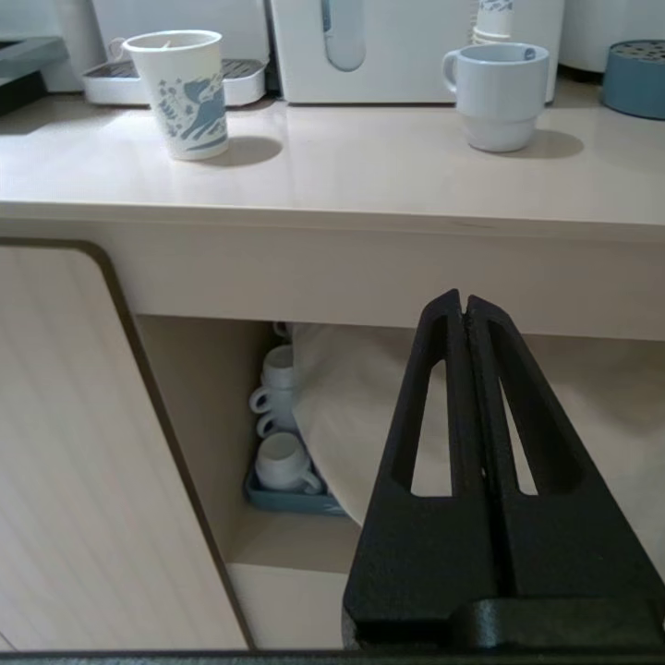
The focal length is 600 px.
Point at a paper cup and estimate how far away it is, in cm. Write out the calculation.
Location: (183, 91)
Opposite edges: (146, 98), (225, 93)
Size in the image = √((225 - 146)² + (98 - 93)²) = 79 px
True size ≈ 6.1 cm
Depth = focal length × true size / size in the image = 600 × 6.1 / 79 = 46.3 cm
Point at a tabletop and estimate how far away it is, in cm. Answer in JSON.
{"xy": [411, 176], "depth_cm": 48.2}
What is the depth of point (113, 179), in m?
0.485
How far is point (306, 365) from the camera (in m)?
0.786
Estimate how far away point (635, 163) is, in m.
0.503
